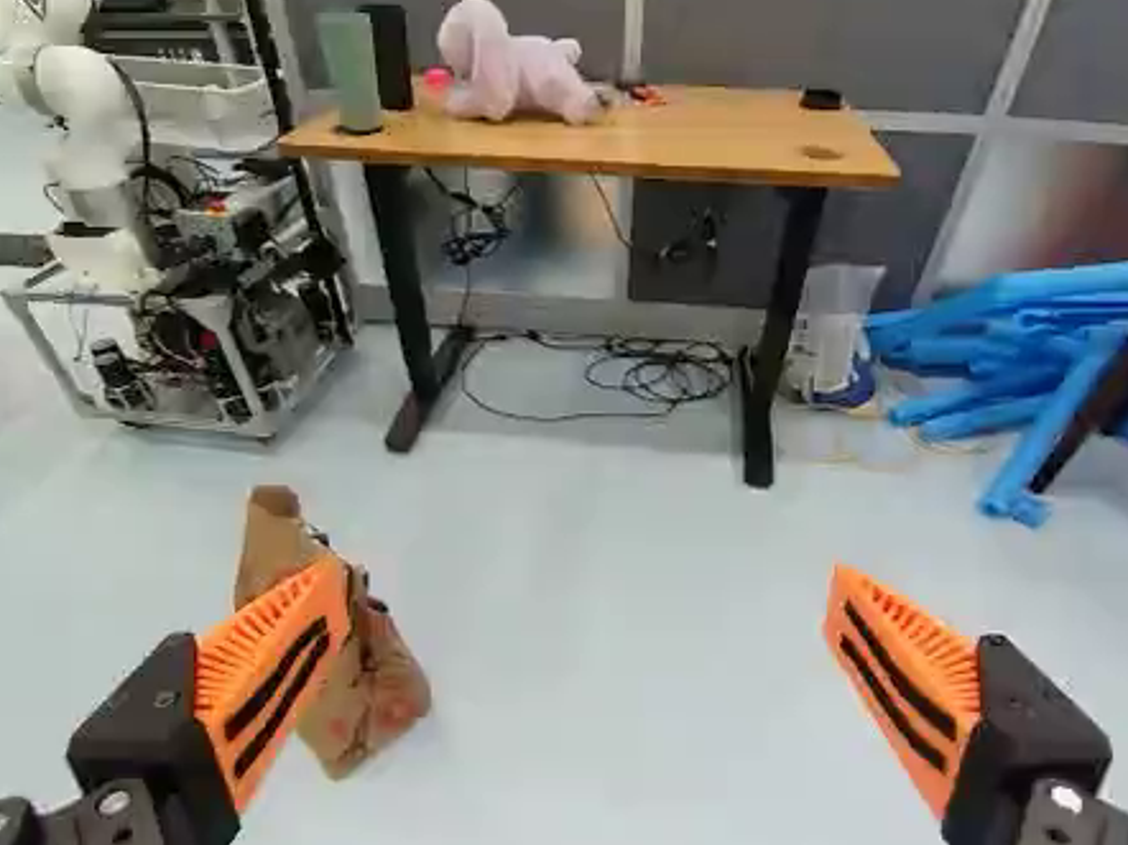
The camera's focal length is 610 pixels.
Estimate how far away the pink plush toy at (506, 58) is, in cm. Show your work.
Actual span: about 24.3 cm
Edge pixels: (444, 57), (577, 61)
Span in pixels = sqrt((577 - 444)^2 + (61 - 57)^2) = 133 px
Distance from the camera = focal length * actual span / span in pixels = 610 * 24.3 / 133 = 111.5 cm
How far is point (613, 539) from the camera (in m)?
1.301
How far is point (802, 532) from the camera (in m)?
1.320
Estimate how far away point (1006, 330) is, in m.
1.461
